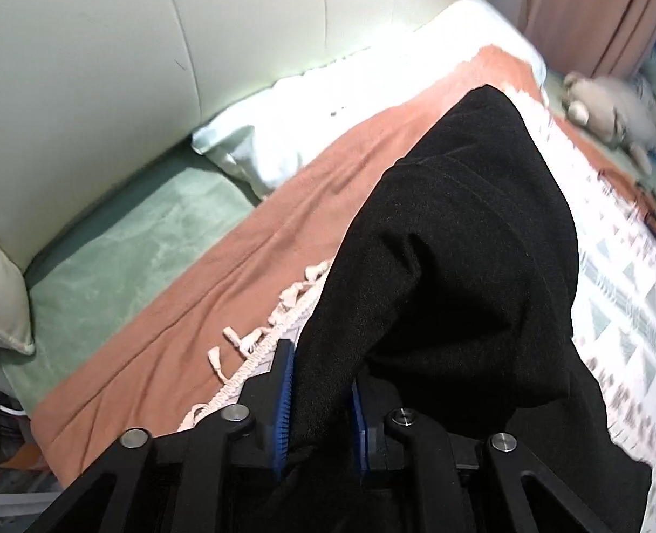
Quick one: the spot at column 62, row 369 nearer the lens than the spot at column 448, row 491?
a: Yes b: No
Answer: b
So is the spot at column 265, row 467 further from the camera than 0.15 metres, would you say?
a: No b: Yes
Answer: a
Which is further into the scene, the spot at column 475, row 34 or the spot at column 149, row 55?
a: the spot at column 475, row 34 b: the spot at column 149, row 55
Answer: a
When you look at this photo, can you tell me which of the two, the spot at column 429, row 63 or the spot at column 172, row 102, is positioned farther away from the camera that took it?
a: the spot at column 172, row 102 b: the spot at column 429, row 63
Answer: b
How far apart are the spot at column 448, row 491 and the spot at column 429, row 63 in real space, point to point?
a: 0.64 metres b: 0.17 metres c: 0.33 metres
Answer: a
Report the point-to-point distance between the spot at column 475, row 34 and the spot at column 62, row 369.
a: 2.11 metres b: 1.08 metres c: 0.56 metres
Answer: b
